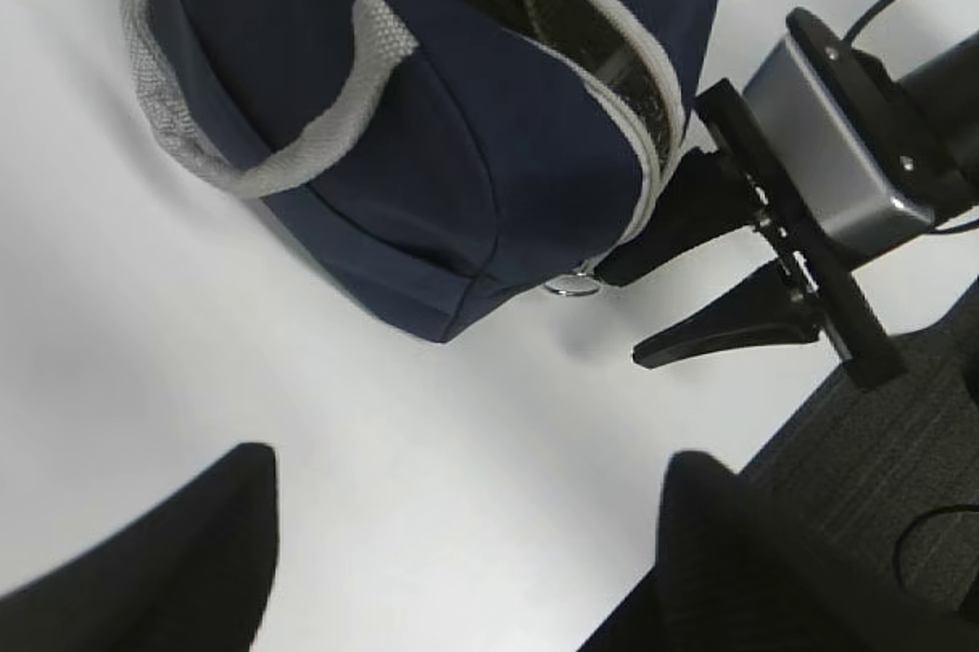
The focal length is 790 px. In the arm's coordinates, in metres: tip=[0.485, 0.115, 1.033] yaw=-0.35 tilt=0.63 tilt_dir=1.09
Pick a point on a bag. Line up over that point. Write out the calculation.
Bag: pixel (458, 137)
Where the gripper would land: (420, 540)
Error right in the image ≈ 0.001 m
Error up in the image ≈ 0.104 m
Image right, in the arm's axes = (cos(yaw), sin(yaw)) = (cos(-0.35), sin(-0.35)) = (0.939, -0.343)
Image up, in the arm's axes = (-sin(yaw), cos(yaw)) = (0.343, 0.939)
Move = error right × image right + error up × image up = 0.001 × (0.939, -0.343) + 0.104 × (0.343, 0.939) = (0.037, 0.097) m
Goal = tip + move = (0.485, 0.115) + (0.037, 0.097) = (0.522, 0.212) m
Distance to move = √(0.037² + 0.097²) = 0.104 m
Lined up before the move (within 0.02 m)? 0.104 ≥ 0.02, so no
